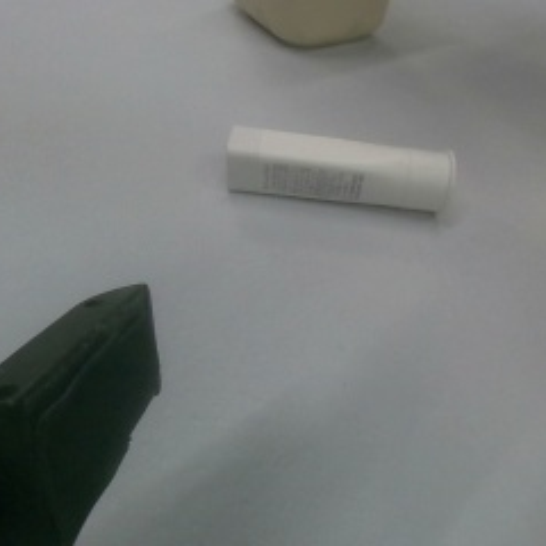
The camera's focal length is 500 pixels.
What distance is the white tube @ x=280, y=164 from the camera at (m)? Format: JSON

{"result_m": 0.189}

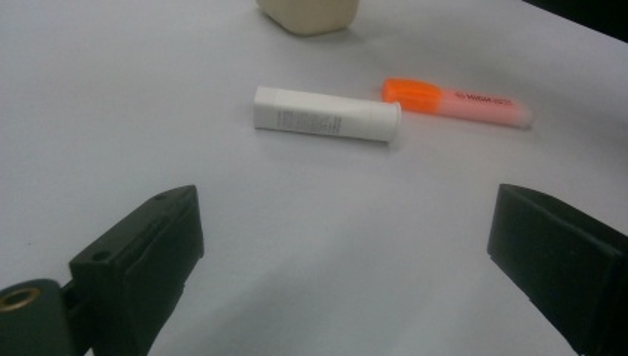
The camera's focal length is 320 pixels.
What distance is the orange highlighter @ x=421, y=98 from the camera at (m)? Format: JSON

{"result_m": 0.237}

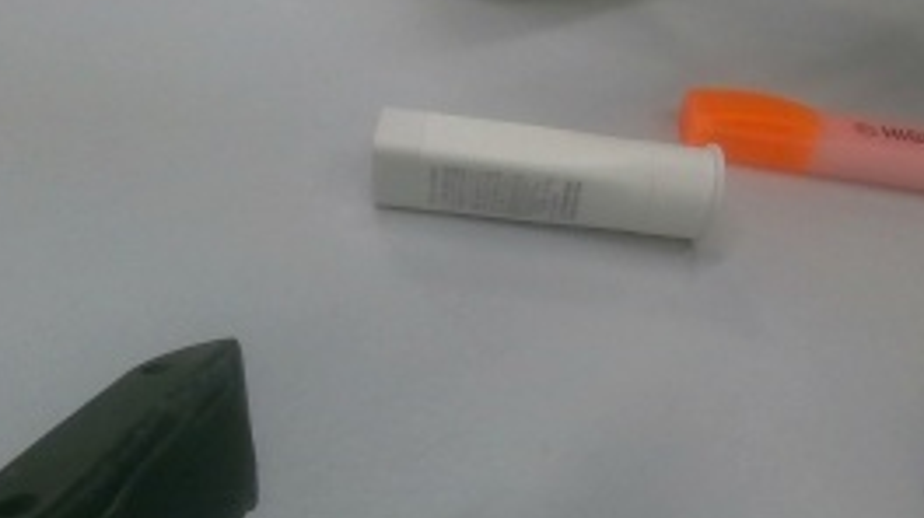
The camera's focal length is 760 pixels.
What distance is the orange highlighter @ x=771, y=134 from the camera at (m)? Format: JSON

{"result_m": 0.235}

